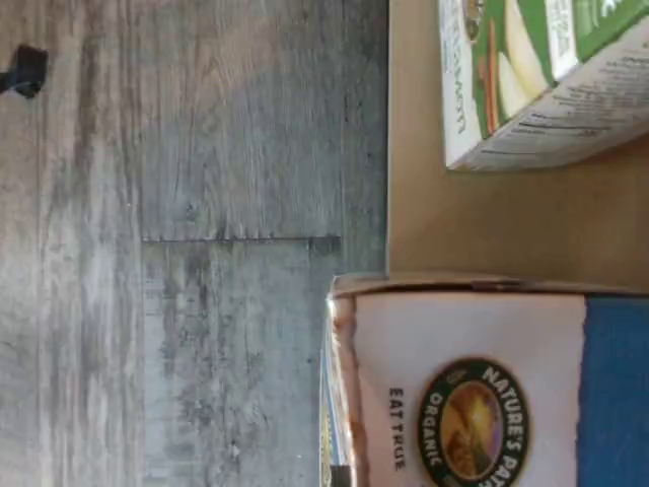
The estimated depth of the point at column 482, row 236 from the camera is 319 mm.
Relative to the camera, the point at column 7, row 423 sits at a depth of 403 mm.
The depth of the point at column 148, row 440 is 400 mm.
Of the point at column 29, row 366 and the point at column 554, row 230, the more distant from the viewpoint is the point at column 29, row 366.
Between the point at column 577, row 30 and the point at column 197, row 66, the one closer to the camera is the point at column 577, row 30.
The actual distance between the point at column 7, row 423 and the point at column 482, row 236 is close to 326 mm.
